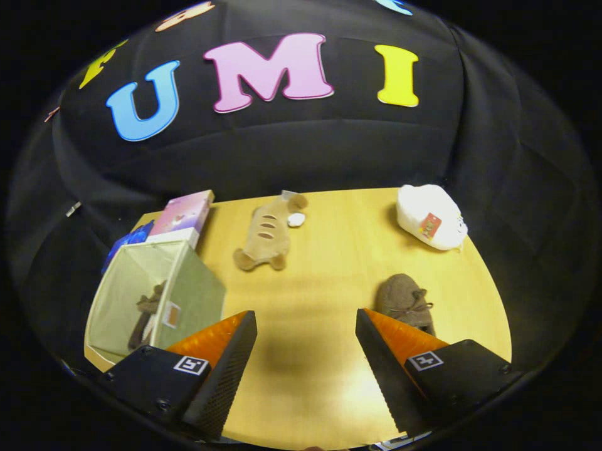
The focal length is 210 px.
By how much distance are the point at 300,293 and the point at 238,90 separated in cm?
64.0

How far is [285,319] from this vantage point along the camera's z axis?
0.336 metres

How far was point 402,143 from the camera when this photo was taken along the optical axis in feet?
2.047

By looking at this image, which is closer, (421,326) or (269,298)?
(421,326)

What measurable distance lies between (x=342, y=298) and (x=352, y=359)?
0.135m

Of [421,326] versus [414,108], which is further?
[414,108]

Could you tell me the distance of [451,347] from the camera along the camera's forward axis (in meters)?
0.059

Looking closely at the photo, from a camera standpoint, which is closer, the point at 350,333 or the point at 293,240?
the point at 350,333

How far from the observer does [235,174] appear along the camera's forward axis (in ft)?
2.187

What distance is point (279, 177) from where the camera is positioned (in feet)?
2.261

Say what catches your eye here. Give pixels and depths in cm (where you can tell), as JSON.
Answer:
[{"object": "white plush", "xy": [430, 217], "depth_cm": 34.1}, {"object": "pink box", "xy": [184, 214], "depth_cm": 47.6}, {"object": "wooden table", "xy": [314, 288], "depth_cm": 38.0}, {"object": "storage box", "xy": [116, 294]}, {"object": "tan plush toy", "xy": [267, 233], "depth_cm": 43.0}]

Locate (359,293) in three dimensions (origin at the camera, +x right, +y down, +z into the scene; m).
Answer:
(0.108, 0.146, 0.355)

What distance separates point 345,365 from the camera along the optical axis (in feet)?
0.815

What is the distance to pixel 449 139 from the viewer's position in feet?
1.997

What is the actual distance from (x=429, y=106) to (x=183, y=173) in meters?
0.940

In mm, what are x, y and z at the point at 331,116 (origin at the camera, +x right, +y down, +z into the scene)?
(91, -389, 550)

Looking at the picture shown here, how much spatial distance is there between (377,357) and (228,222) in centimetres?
57.4

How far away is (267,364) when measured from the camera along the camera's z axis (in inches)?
10.54
